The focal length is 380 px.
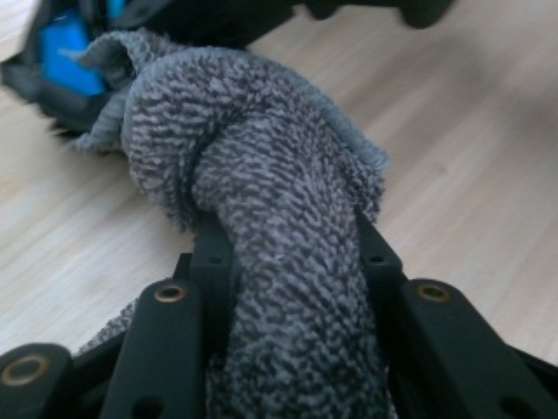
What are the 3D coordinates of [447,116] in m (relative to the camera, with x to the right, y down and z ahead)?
(0.069, -0.039, 0.163)

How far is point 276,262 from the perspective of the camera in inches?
2.55

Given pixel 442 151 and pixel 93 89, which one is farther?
pixel 442 151

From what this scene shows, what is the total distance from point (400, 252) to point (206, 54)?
93mm

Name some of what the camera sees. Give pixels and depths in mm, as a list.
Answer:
- grey terry cloth (258, 157): 73 mm

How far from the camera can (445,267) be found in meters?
0.14

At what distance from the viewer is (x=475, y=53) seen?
0.593 ft

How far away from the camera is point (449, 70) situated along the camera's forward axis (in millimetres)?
173

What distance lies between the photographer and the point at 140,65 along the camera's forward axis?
0.258ft

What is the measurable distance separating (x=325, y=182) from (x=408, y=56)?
0.12 metres

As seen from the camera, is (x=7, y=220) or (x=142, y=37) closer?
(x=142, y=37)

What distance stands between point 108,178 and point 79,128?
33 millimetres

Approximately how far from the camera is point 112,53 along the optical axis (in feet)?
0.28

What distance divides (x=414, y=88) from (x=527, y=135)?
5.2 centimetres

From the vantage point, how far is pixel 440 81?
16.9cm

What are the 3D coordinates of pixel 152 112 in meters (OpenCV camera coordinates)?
(-0.025, -0.019, 0.072)

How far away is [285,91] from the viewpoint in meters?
0.08
